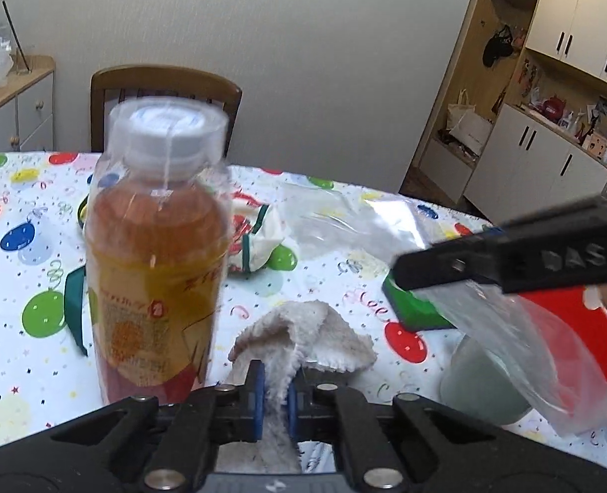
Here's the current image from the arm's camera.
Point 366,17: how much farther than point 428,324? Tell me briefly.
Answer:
The front-to-back separation from point 428,324 back to point 366,17 is 669mm.
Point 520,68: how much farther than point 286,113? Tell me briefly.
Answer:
The front-to-back separation from point 286,113 back to point 520,68 is 918mm.
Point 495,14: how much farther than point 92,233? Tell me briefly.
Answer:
The front-to-back separation from point 92,233 back to point 495,14 is 2232mm.
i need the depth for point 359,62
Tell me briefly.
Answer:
The distance between the lens and point 359,62 is 1103mm.
